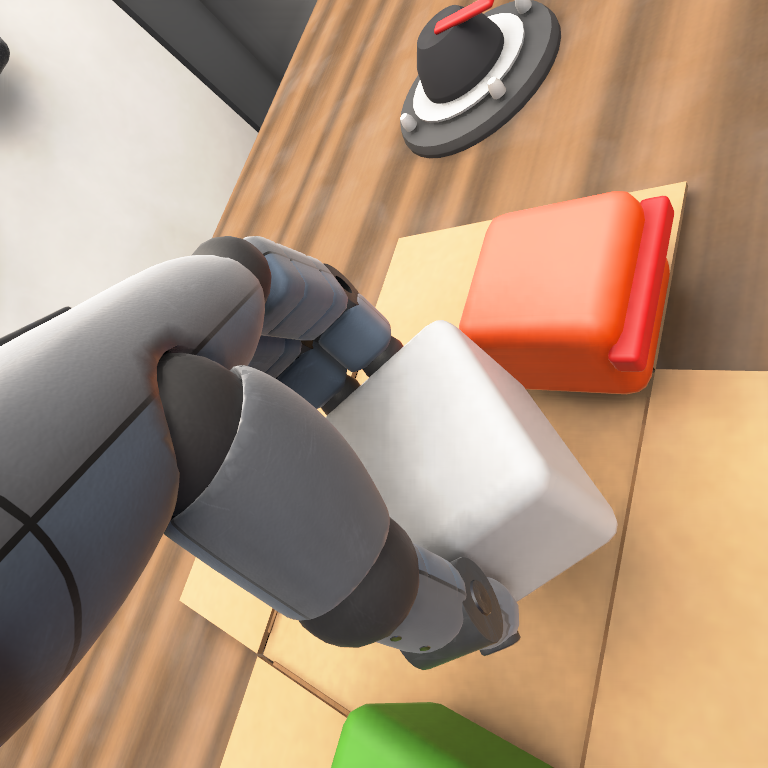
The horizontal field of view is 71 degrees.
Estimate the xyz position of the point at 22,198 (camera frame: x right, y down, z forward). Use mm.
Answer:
(-876, -450, 1299)

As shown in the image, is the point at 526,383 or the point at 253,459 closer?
the point at 253,459

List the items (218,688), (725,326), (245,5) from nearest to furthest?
1. (725,326)
2. (218,688)
3. (245,5)

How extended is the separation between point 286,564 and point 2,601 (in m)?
0.036

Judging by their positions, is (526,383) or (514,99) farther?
(514,99)

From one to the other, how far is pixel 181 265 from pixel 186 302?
0.015 metres

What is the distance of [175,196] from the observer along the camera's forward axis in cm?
157.2

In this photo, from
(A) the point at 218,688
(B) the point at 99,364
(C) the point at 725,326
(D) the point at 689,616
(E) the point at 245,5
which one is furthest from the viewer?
(E) the point at 245,5

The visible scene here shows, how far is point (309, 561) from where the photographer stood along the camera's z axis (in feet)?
0.252

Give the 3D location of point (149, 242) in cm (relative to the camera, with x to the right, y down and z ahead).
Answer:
(-66.7, -40.2, 152.3)

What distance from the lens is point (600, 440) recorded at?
192 millimetres

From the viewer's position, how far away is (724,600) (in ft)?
0.489

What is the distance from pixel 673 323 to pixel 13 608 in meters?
0.207

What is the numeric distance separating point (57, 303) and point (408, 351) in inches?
58.67

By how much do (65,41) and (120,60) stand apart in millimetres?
133

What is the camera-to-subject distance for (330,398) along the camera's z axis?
164 millimetres

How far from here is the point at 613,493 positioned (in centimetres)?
18.2

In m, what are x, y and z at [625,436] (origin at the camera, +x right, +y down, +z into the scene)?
(0.084, 0.018, 0.187)

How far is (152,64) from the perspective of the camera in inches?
59.44

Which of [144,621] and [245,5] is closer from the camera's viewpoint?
[144,621]

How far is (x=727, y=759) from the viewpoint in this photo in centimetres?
13.6

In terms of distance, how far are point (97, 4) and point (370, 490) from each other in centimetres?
182.0

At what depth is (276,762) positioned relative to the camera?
0.221 m
